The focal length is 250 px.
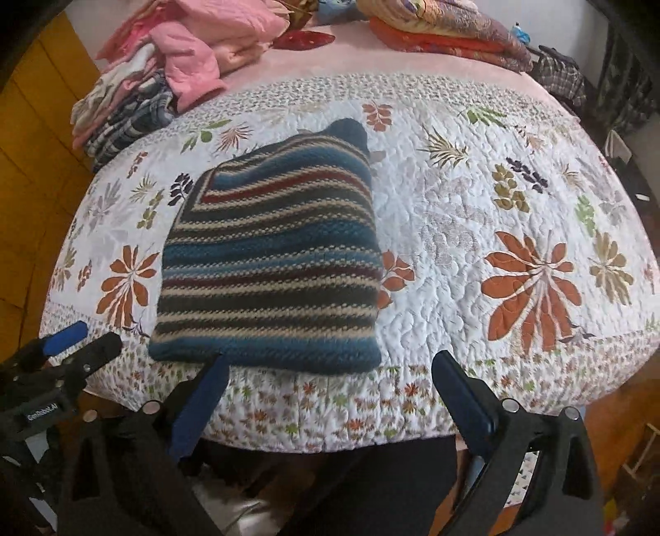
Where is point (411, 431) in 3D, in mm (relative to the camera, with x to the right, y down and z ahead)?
(73, 137, 191)

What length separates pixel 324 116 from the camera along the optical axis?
1.257 feet

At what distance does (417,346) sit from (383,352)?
33 mm

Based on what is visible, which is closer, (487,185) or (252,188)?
(252,188)

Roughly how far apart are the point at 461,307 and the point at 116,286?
503mm

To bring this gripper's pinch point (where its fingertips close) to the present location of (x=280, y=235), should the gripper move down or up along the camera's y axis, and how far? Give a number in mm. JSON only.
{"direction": "up", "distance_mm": 76}

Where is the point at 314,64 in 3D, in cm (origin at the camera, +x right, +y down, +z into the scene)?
(-4.6, -61.7, 52.4)

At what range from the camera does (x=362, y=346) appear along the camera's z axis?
17.9 cm

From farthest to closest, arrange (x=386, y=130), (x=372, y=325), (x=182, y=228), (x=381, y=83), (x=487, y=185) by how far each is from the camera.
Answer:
(x=381, y=83) > (x=386, y=130) > (x=487, y=185) > (x=182, y=228) > (x=372, y=325)

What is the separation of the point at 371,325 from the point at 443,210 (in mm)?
183

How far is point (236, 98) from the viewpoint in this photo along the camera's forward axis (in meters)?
0.48

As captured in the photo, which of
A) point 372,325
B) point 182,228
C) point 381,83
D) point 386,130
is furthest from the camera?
point 381,83

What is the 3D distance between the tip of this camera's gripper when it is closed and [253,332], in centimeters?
9.7

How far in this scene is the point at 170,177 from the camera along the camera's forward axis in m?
0.40

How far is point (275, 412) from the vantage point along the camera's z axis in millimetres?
218

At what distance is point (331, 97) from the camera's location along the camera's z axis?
1.367ft

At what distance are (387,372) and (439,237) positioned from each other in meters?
0.16

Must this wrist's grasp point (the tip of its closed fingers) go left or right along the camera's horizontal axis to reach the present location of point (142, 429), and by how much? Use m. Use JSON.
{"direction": "left", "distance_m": 0.064}

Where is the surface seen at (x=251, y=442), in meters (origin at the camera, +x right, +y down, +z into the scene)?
(-0.084, 0.173, 0.220)

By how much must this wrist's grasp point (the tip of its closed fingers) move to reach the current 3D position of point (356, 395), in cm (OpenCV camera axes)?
(2.2, 6.8, 8.2)

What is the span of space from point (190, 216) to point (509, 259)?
1.179ft

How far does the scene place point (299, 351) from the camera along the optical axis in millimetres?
185

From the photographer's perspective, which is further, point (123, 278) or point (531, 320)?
point (123, 278)

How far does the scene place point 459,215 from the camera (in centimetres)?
27.0

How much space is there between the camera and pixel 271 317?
200 mm

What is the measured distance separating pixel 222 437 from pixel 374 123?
499mm

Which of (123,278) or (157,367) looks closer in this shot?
(157,367)
